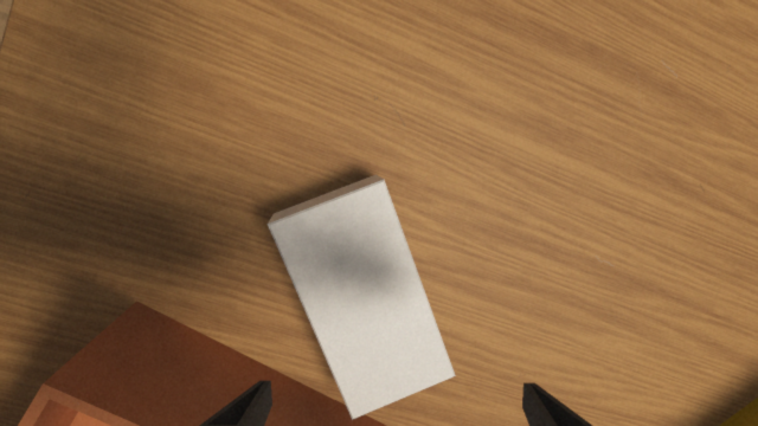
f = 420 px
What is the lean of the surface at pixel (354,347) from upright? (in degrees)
90
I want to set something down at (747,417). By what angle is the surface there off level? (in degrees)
90
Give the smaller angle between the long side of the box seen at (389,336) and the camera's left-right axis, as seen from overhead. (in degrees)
70
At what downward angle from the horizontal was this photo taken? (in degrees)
77
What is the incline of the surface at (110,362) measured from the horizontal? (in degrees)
90
